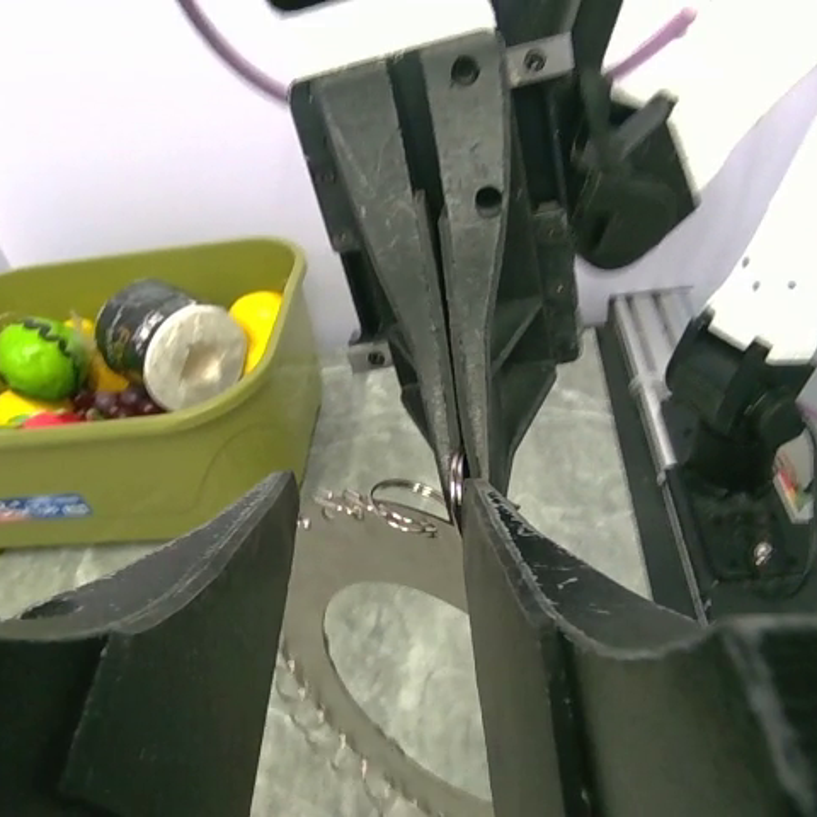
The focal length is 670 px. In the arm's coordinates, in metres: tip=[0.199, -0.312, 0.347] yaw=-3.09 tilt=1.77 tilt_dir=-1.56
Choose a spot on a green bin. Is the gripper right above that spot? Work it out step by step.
Green bin: pixel (140, 477)
Spot straight below the gripper: below the picture
Gap right in the picture ≈ -0.241 m
Gap up in the picture ≈ 0.256 m
Picture right, in the arm's axes = (cos(yaw), sin(yaw)) = (cos(-3.09), sin(-3.09)) = (-0.999, -0.052)
Picture up, in the arm's axes = (-sin(yaw), cos(yaw)) = (0.052, -0.999)
Move = gap right × picture right + gap up × picture up = -0.241 × (-0.999, -0.052) + 0.256 × (0.052, -0.999) = (0.254, -0.243) m
Target = tip + move = (0.199, -0.312) + (0.254, -0.243) = (0.453, -0.555) m
Length of the move = √(0.254² + (-0.243)²) = 0.352 m
Lined up (within 0.02 m)? 0.352 ≥ 0.02, so no
